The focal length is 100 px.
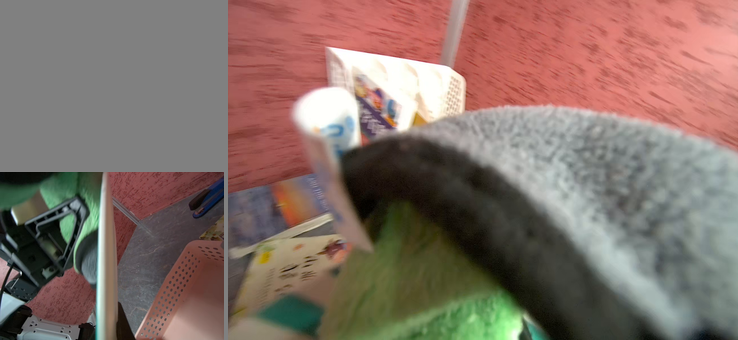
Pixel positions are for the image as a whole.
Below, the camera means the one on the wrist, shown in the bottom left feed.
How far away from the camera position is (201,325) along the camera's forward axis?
0.702ft

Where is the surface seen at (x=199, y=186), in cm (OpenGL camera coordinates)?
(39.7, 29.5, -42.9)

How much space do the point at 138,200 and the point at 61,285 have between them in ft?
2.500

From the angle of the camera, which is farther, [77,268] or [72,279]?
[72,279]

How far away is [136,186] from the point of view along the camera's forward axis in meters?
0.578

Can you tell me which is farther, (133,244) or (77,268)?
(133,244)

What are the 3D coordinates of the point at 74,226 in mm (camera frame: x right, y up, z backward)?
(-35, 26, -88)

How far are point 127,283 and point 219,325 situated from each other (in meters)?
0.362

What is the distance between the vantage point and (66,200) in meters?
0.081

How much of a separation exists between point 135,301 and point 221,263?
30.2 centimetres

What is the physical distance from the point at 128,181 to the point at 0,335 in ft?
2.606

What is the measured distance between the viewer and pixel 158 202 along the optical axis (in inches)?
23.67

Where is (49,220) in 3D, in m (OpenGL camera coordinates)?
(-0.063, 0.033, -0.096)

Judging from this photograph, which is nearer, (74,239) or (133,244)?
(74,239)

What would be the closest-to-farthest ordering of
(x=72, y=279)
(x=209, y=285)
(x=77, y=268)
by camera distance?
(x=77, y=268) → (x=209, y=285) → (x=72, y=279)

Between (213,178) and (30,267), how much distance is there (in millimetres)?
651

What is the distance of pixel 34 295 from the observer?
0.190m

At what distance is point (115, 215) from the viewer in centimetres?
78.4

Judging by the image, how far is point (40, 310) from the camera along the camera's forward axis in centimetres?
60.9

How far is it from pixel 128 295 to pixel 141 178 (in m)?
0.591

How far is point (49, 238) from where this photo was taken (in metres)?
0.111

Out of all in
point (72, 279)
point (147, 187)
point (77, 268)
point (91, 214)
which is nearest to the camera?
point (91, 214)

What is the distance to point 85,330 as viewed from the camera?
0.376 metres
